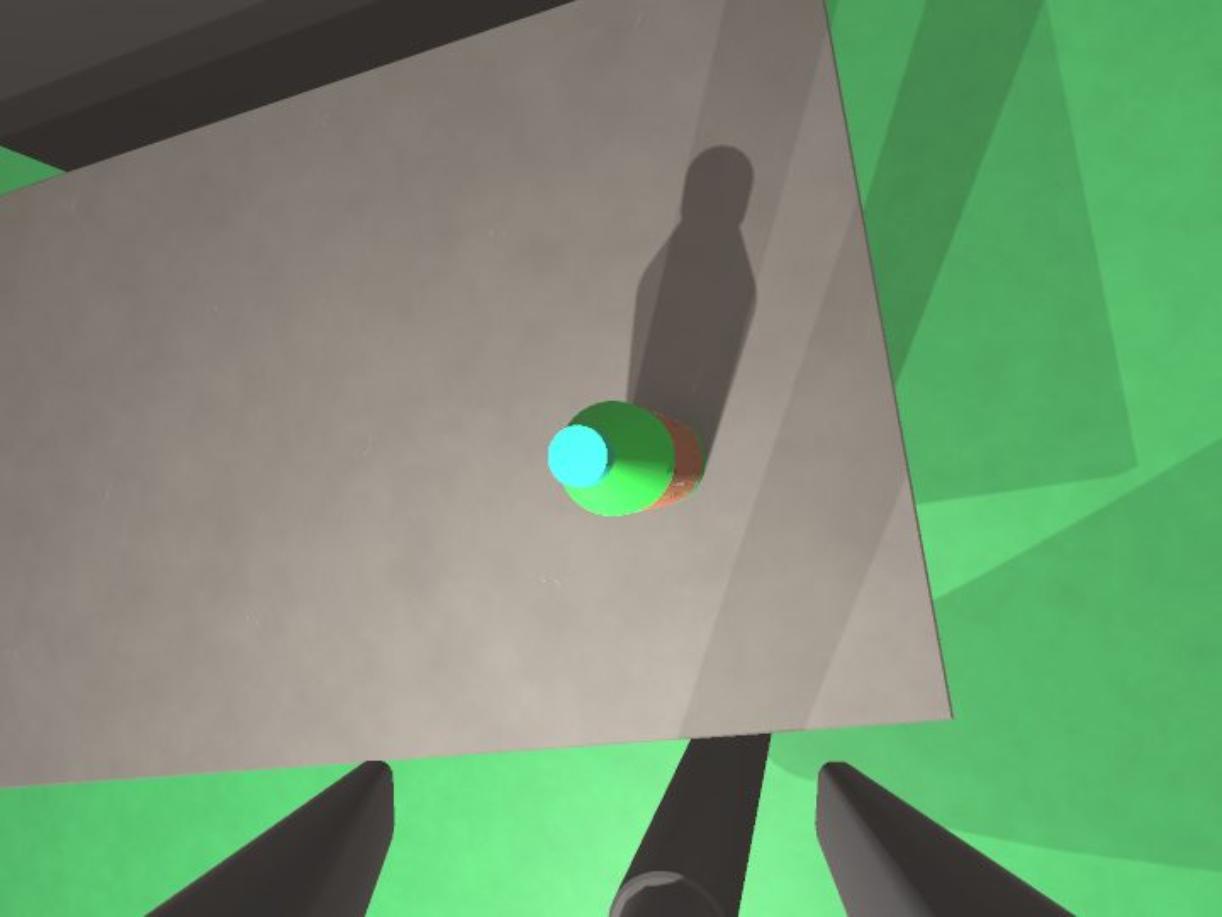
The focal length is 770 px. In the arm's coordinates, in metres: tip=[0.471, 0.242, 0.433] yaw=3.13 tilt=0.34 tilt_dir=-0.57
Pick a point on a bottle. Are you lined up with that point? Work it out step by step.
Bottle: at (627, 459)
Going straight down, the gripper lands at: (773, 542)
Gap right in the picture ≈ -0.064 m
Gap up in the picture ≈ 0.056 m
Picture right, in the arm's axes = (cos(yaw), sin(yaw)) = (cos(3.13), sin(3.13)) = (-1.000, 0.012)
Picture up, in the arm's axes = (-sin(yaw), cos(yaw)) = (-0.012, -1.000)
Move = gap right · picture right + gap up · picture up = -0.064 · (-1.000, 0.012) + 0.056 · (-0.012, -1.000) = (0.063, -0.057) m
Target = tip + move = (0.471, 0.242) + (0.063, -0.057) = (0.534, 0.185) m
Length of the move = √(0.063² + (-0.057)²) = 0.085 m
Lined up (within 0.02 m)? 0.085 ≥ 0.02, so no
